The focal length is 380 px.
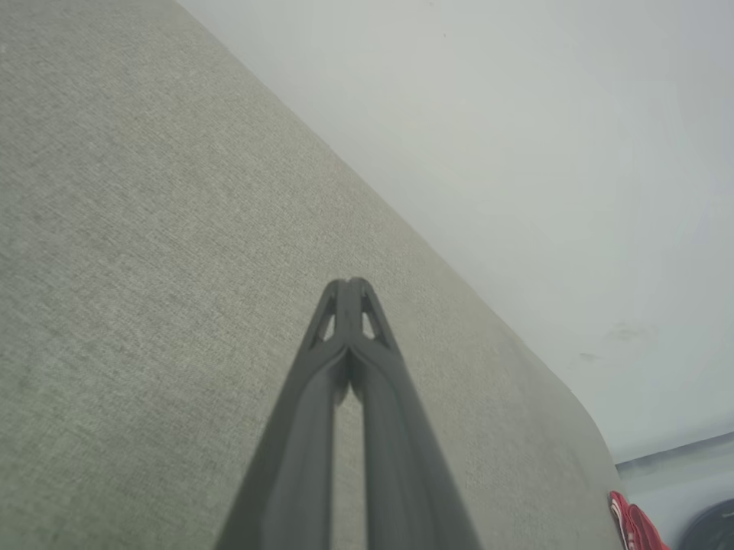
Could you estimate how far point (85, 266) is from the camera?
16.3cm

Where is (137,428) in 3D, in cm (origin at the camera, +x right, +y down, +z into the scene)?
(-9.3, 6.3, 15.1)

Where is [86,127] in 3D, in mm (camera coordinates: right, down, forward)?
(-152, -80, 195)

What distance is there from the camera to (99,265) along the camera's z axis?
167 mm

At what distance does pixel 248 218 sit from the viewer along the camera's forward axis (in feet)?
0.81

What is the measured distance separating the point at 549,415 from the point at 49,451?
45.1 cm

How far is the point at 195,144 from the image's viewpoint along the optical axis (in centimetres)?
24.8

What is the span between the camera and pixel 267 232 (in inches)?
9.94

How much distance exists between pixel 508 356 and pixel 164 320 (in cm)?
37.1

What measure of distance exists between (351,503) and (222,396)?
0.299ft

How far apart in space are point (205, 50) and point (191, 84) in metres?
0.07

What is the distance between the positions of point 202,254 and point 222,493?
0.12 m

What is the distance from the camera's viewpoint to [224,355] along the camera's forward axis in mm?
189

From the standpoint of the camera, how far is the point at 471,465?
28.0 cm

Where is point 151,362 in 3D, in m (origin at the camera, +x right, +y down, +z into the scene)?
(-0.095, 0.039, 0.165)

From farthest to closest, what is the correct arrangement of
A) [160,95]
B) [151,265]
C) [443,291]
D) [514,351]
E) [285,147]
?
[514,351] > [443,291] > [285,147] > [160,95] > [151,265]

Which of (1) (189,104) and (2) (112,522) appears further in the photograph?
(1) (189,104)

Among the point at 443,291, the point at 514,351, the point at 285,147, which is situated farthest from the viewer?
the point at 514,351

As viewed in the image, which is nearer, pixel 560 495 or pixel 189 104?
pixel 189 104

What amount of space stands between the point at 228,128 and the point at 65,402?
0.22 m

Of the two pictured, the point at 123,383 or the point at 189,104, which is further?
the point at 189,104

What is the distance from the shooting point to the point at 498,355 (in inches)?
16.28

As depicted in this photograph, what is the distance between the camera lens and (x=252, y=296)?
21.7 cm
